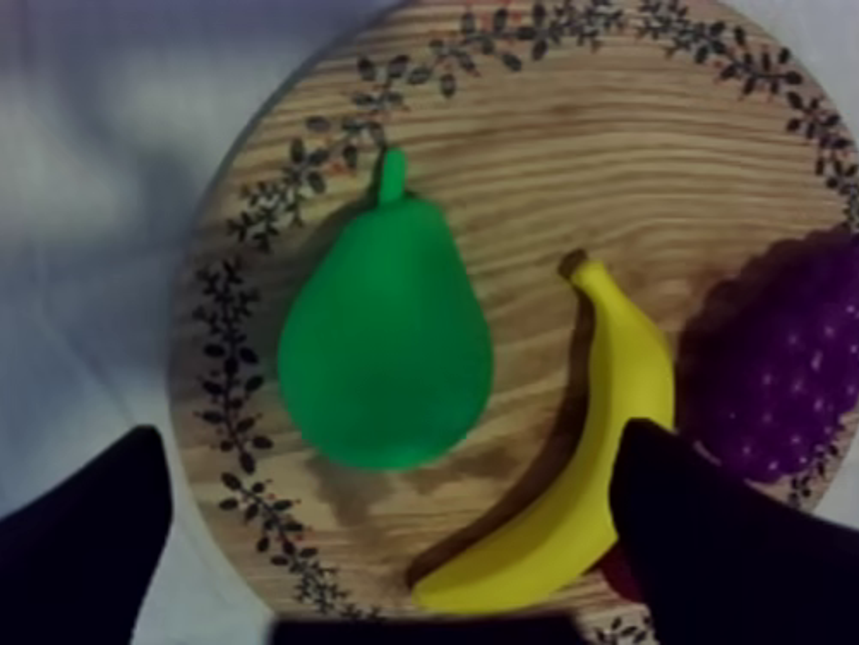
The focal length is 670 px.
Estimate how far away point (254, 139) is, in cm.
21.2
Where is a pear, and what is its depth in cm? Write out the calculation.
Location: (386, 338)
Opposite edges: (327, 455), (455, 247)
Apparent span = sqrt((455 - 327)^2 + (455 - 247)^2) = 244 px
Real span ≈ 7.9 cm
Depth = focal length * real span / apparent span = 670 * 7.9 / 244 = 21.7 cm
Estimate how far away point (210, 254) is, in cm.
22.3
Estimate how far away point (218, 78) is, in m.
0.214
